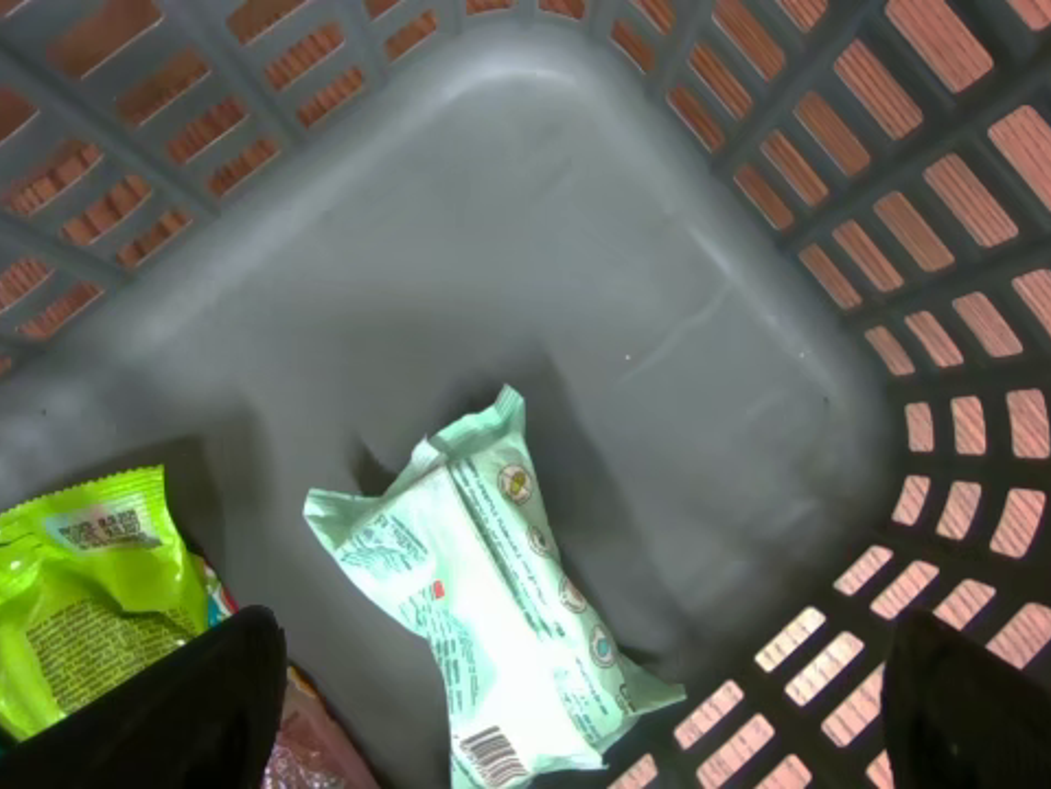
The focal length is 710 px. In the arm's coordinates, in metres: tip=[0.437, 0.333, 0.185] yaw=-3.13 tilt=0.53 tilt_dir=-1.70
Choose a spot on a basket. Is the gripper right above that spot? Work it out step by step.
Basket: at (841, 242)
Where the gripper would land: (536, 536)
Gap right in the image ≈ 0.093 m
Gap up in the image ≈ 0.091 m
Image right, in the arm's axes = (cos(yaw), sin(yaw)) = (cos(-3.13), sin(-3.13)) = (-1.000, -0.012)
Image up, in the arm's axes = (-sin(yaw), cos(yaw)) = (0.012, -1.000)
Move = gap right × image right + gap up × image up = 0.093 × (-1.000, -0.012) + 0.091 × (0.012, -1.000) = (-0.092, -0.092) m
Goal = tip + move = (0.437, 0.333) + (-0.092, -0.092) = (0.345, 0.241) m
Length of the move = √((-0.092)² + (-0.092)²) = 0.130 m
Lined up (within 0.02 m)? 0.130 ≥ 0.02, so no
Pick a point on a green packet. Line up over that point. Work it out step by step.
Green packet: at (33, 614)
Where the gripper would land: (536, 536)
Gap right in the image ≈ -0.155 m
Gap up in the image ≈ -0.028 m
Image right, in the arm's axes = (cos(yaw), sin(yaw)) = (cos(-3.13), sin(-3.13)) = (-1.000, -0.012)
Image up, in the arm's axes = (-sin(yaw), cos(yaw)) = (0.012, -1.000)
Move = gap right × image right + gap up × image up = -0.155 × (-1.000, -0.012) + (-0.028) × (0.012, -1.000) = (0.155, 0.030) m
Goal = tip + move = (0.437, 0.333) + (0.155, 0.030) = (0.592, 0.363) m
Length of the move = √(0.155² + 0.030²) = 0.158 m
Lined up before the move (within 0.02 m)? 0.158 ≥ 0.02, so no
